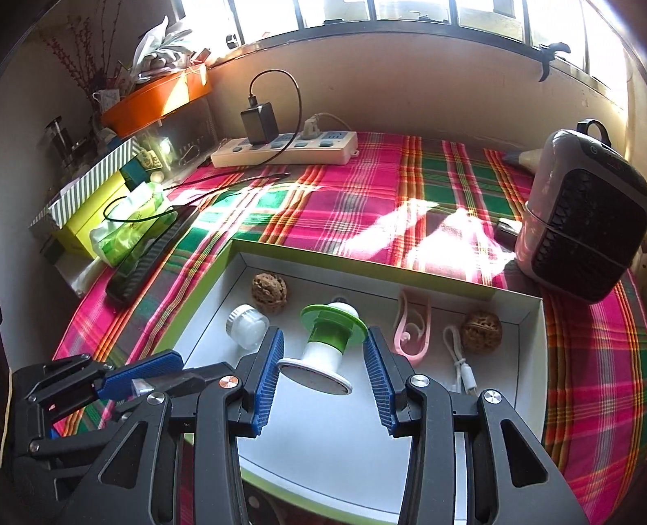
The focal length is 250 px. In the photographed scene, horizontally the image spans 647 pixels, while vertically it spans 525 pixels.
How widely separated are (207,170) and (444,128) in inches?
17.41

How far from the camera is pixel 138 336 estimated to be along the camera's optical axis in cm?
19.0

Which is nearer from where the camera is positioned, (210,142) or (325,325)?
(325,325)

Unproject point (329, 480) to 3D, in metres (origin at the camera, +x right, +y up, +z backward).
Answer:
(0.004, -0.124, -0.103)

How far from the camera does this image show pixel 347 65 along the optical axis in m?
0.349

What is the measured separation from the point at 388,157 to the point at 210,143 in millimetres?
423

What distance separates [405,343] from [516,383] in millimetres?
90

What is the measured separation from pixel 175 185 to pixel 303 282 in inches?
14.95

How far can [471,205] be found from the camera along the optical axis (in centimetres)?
24.1

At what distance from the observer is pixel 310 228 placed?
24.6 cm

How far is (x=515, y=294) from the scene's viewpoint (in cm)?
12.6

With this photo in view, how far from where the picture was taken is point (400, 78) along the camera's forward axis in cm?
33.5

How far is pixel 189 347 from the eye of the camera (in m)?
0.167

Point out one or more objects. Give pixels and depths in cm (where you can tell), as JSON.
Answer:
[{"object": "white cable", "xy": [461, 364]}, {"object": "green-and-white suction holder", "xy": [328, 342], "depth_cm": 10.3}, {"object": "white jar", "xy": [248, 325], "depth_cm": 15.4}, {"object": "pink clip", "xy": [410, 329], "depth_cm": 14.4}, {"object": "white box", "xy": [522, 376], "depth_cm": 11.2}]

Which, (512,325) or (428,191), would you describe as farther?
(428,191)

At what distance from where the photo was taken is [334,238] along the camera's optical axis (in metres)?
0.231

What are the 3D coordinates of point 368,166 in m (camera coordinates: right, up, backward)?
(0.060, 0.129, -0.318)

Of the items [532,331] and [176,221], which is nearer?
[532,331]
